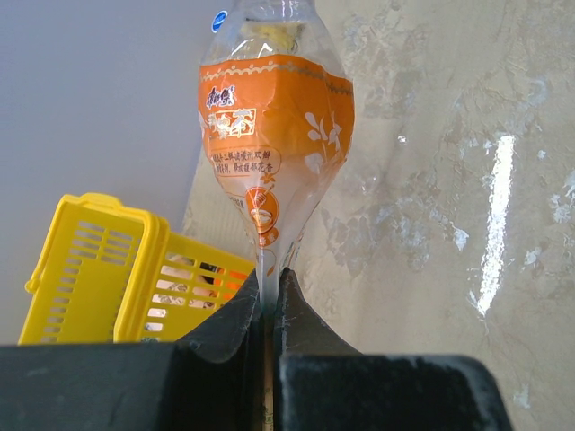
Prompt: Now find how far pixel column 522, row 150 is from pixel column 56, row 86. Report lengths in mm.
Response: Roughly 693 millimeters.

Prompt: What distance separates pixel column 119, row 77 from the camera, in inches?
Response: 25.8 inches or so.

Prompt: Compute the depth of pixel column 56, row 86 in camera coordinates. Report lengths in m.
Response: 0.581 meters from the camera.

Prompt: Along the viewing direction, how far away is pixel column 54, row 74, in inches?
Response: It's 22.8 inches away.

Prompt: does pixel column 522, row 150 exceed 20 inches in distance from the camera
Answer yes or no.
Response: no

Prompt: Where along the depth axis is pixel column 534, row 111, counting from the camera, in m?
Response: 0.373 meters from the camera.

